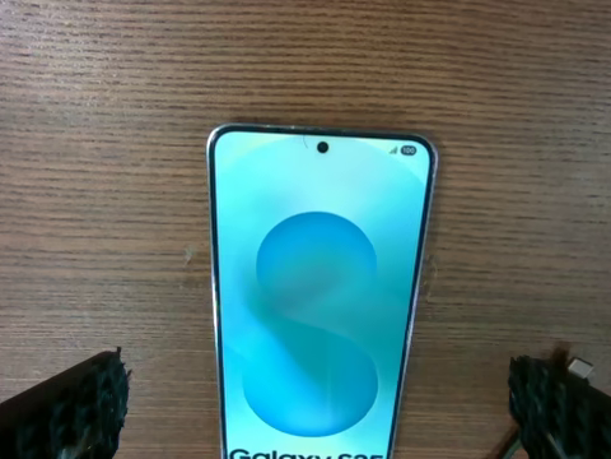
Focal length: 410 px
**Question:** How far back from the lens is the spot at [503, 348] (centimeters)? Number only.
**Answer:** 16.0

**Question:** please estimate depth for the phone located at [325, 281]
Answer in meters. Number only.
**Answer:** 0.142

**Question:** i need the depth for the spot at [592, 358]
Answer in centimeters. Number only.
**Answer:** 16.1

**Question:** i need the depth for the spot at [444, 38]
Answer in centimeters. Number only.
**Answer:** 12.3

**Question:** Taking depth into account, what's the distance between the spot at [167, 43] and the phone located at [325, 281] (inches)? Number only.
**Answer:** 3.5

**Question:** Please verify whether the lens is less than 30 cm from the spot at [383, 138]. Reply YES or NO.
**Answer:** YES

